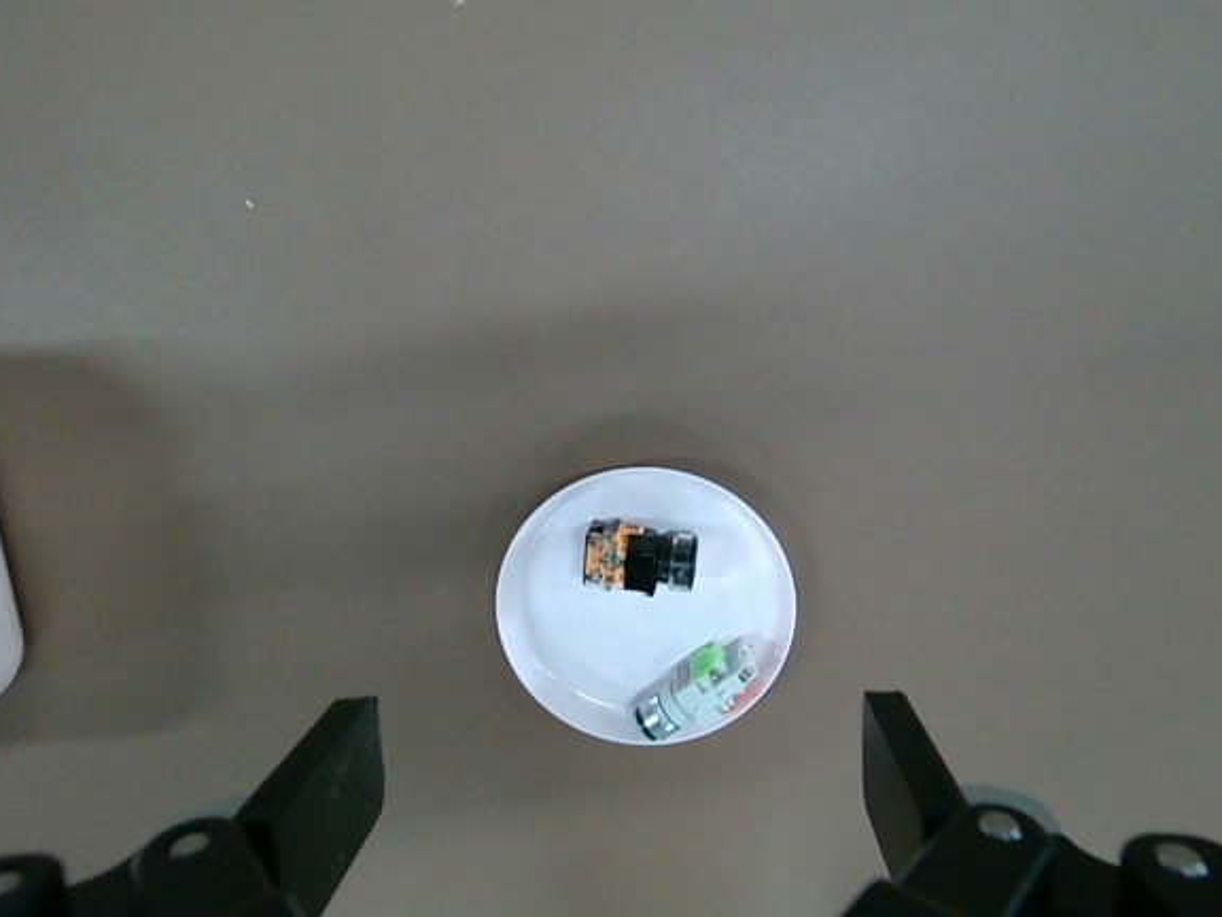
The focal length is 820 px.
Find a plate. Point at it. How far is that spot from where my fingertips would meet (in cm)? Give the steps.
Where the fingertips would meet: pixel (621, 710), depth ≈ 16.4 cm
Plate: pixel (582, 646), depth ≈ 52.6 cm
Ahead = object depth - fingertip depth = 52.6 - 16.4 = 36.2 cm
Right of the fingertips ≈ -4.9 cm
Down from the fingertips ≈ 9.1 cm
Straight-line distance = √(ahead² + right² + down²) = √(36.2² + (-4.9)² + 9.1²) = 37.6 cm
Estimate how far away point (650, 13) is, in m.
0.45
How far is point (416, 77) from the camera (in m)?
0.46
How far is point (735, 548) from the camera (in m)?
0.51
